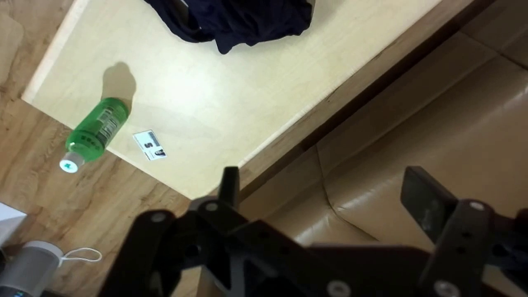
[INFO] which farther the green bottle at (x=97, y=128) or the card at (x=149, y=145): The card.
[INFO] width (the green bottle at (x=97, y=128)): 0.069 metres.
